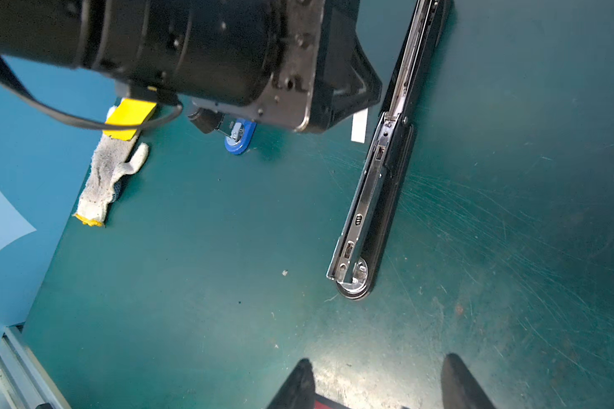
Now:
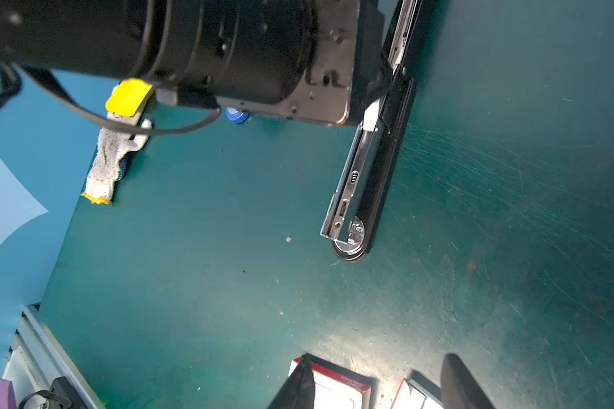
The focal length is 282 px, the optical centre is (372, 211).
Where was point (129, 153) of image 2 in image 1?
[124, 176]
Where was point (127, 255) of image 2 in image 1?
[119, 279]
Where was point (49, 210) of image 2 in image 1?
[37, 229]
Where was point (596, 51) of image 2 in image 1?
[571, 115]
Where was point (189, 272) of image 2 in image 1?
[184, 300]
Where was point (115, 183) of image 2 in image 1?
[108, 205]
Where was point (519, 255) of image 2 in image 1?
[502, 301]
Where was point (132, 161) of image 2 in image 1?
[127, 184]
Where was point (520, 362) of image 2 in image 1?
[502, 403]
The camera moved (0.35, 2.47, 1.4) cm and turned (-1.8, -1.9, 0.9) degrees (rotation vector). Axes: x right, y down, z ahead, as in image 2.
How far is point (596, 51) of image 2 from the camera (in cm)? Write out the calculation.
Match in image 1: (571, 115)
Lens distortion: small, but non-square pixels can throw off triangulation
Depth ≈ 18.5 cm
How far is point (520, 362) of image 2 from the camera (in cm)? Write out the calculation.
Match in image 1: (502, 403)
Lens distortion: small, but non-square pixels can throw off triangulation
Depth ≈ 17.1 cm
